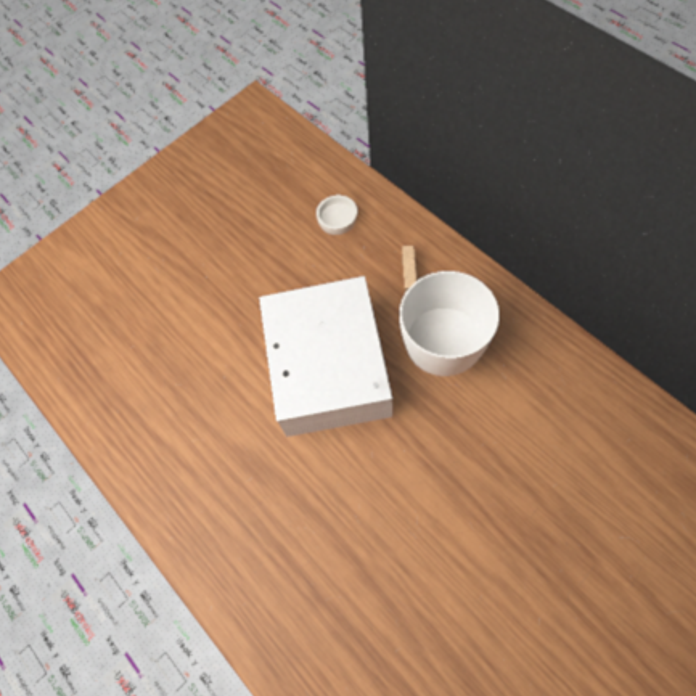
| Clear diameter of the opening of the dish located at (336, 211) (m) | 0.05 m |
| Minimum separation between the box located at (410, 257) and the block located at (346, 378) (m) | 0.05 m |
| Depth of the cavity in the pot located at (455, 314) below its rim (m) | 0.07 m |
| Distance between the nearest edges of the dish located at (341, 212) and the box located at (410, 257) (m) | 0.08 m |
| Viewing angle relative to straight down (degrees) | 25 degrees |
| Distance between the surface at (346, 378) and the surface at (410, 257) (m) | 0.21 m |
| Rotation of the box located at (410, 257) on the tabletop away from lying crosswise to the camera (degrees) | 89 degrees |
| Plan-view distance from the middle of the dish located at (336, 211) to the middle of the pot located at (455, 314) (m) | 0.24 m |
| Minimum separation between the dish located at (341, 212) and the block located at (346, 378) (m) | 0.11 m |
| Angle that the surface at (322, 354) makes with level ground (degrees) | 0 degrees |
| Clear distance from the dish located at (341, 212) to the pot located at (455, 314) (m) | 0.16 m |
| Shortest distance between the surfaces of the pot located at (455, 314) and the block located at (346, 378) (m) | 0.03 m |
